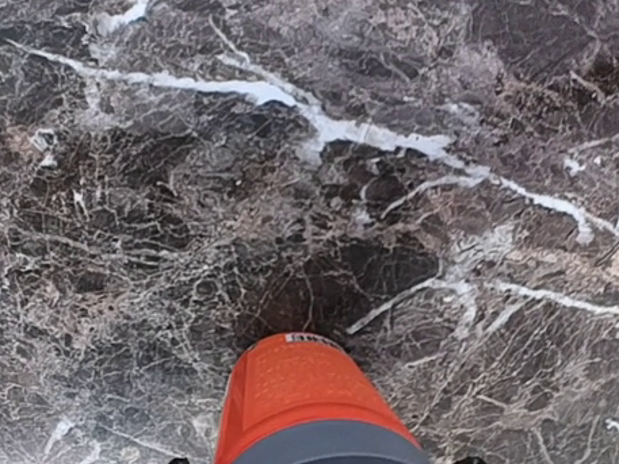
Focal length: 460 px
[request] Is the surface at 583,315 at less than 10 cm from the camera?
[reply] no
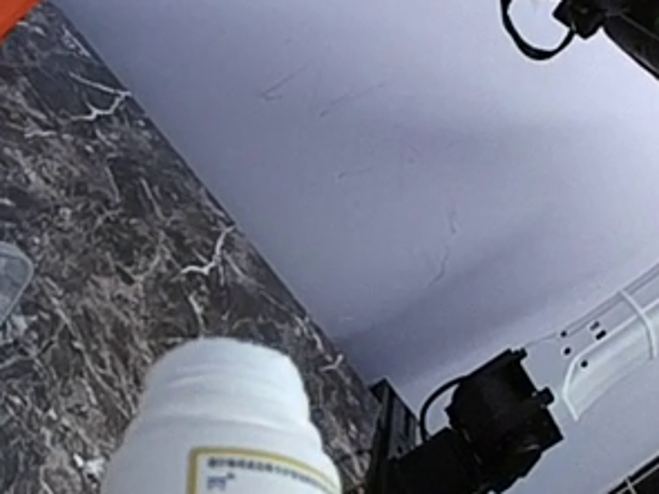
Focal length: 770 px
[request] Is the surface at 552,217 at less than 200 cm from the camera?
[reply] yes
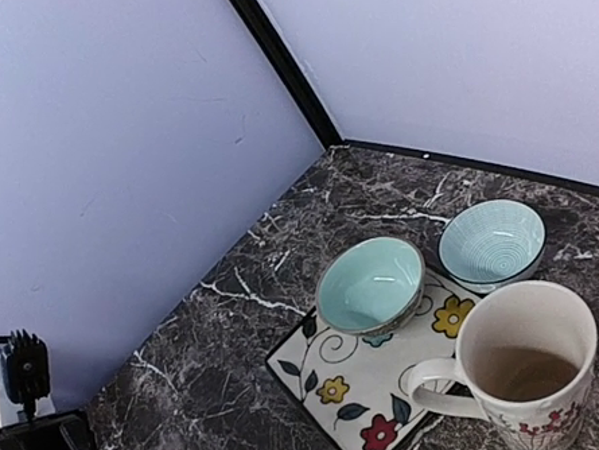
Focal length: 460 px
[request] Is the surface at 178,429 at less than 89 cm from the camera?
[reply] yes
